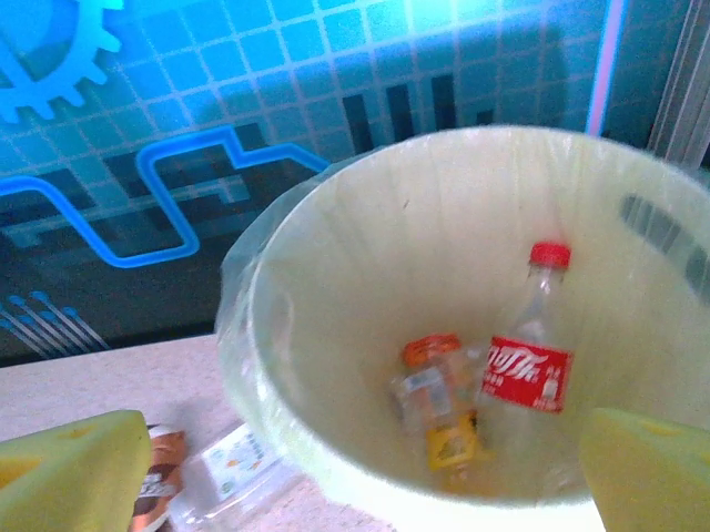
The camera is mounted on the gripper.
depth reading for pixel [641, 216]: 10.8 in
more remote of pixel [595, 190] and pixel [182, 253]: Pixel [182, 253]
sensor-to-pixel [114, 329] distance: 25.8 in
pixel [445, 350] camera distance: 17.0 in
3D distance between pixel [252, 282] and pixel [273, 136]: 9.2 in
pixel [252, 282] camera range: 10.2 in
depth at pixel [273, 136]: 17.4 in
est. distance pixel [445, 350] to pixel [641, 216]: 8.5 in
